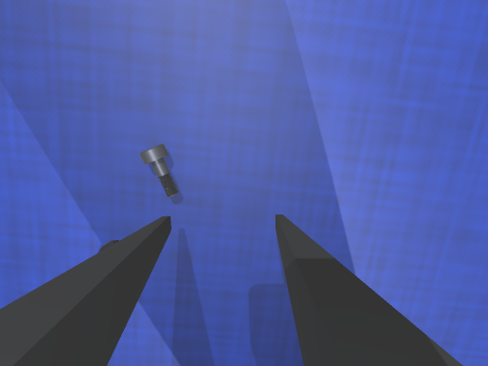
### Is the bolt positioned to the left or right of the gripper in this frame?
Going by the photo, left.

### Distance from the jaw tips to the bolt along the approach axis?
0.8 cm in the pointing direction.

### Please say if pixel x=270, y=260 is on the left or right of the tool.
Right, judging by the image.

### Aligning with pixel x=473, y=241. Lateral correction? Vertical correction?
Approximately 12.6 cm to the right and 1.8 cm down.

